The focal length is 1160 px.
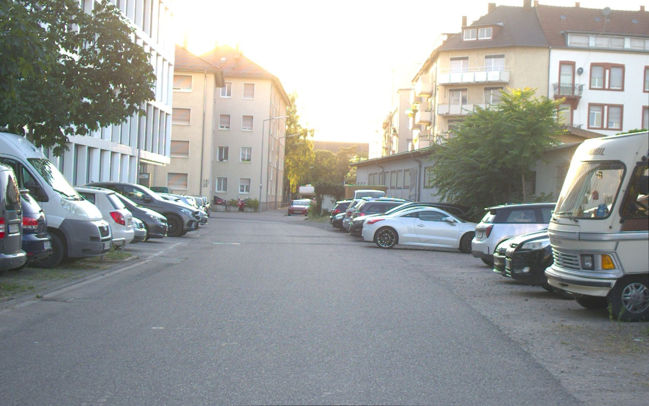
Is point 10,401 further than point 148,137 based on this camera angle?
No

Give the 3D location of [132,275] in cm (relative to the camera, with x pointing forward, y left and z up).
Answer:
(2079, 341, -136)

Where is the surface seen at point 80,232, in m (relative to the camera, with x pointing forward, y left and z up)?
(21.13, 4.41, -0.60)

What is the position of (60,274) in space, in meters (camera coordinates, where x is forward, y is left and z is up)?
(19.63, 4.44, -1.28)

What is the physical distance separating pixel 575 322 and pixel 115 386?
24.8 ft

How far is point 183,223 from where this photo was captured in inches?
1558

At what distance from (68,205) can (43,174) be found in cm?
71

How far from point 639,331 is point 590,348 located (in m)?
2.07

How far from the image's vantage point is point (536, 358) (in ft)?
37.2

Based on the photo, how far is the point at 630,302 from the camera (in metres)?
14.8

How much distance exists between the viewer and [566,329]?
46.5ft

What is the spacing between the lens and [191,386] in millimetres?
9291

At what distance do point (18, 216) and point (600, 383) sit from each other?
9.55 m

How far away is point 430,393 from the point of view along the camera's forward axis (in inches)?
363

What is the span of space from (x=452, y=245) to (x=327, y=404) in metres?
26.8

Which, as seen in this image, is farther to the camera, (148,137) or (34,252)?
(148,137)

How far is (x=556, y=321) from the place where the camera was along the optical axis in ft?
49.6

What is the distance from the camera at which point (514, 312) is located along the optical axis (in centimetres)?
1603

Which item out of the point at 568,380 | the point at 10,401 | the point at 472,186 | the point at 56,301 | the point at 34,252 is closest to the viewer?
the point at 10,401

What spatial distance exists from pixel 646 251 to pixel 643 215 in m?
0.46

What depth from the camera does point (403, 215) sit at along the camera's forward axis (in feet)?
117

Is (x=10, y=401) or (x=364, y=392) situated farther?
(x=364, y=392)

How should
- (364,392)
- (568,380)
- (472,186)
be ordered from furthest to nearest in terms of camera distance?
1. (472,186)
2. (568,380)
3. (364,392)
